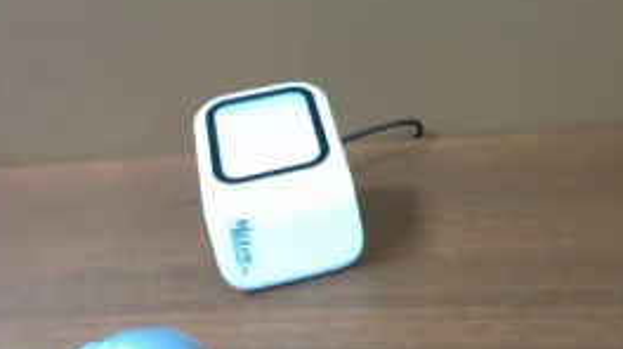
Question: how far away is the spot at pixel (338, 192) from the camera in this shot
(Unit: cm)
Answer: 46.7 cm.

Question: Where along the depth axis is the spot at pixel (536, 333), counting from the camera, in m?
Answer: 0.387 m.

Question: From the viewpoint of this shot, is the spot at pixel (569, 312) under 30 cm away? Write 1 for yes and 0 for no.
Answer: 0

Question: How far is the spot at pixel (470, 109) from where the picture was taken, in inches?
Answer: 24.5 in.

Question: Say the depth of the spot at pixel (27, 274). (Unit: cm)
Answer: 56.8 cm.

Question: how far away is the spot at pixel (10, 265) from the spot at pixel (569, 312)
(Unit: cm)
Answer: 39.2 cm.

